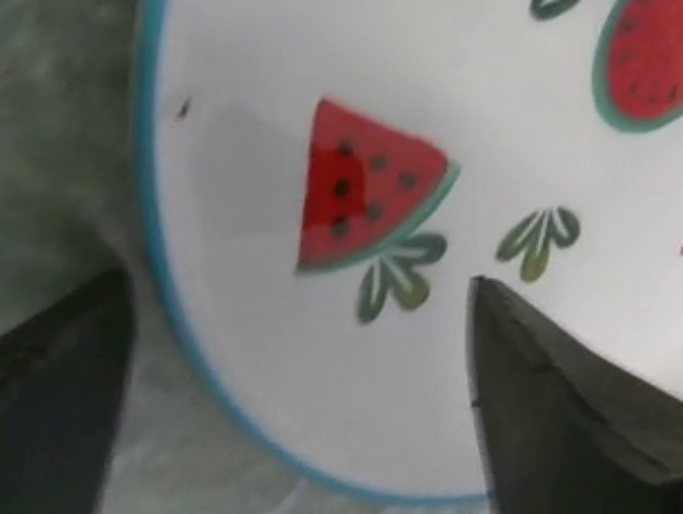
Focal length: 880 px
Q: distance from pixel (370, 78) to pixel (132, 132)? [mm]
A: About 39 mm.
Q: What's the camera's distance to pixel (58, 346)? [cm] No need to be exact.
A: About 11 cm.
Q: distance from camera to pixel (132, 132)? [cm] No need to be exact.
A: About 14 cm.
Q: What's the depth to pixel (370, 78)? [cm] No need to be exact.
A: About 14 cm.
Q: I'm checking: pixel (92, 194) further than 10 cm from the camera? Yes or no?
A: Yes.
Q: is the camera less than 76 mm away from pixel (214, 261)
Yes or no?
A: No.
